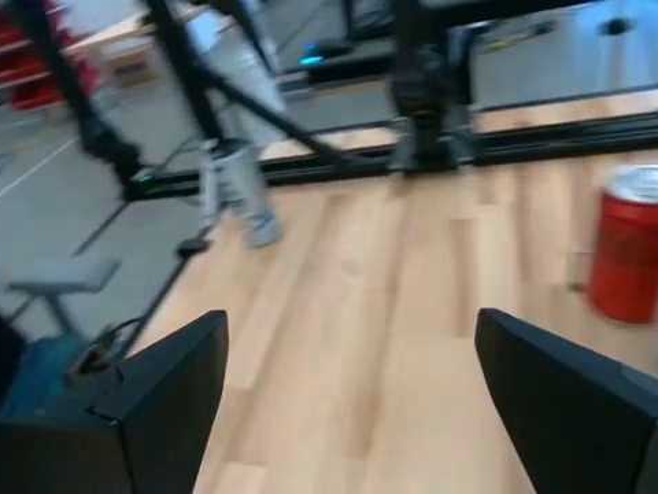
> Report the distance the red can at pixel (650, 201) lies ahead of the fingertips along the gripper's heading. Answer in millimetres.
199 mm
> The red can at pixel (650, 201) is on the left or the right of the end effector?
right
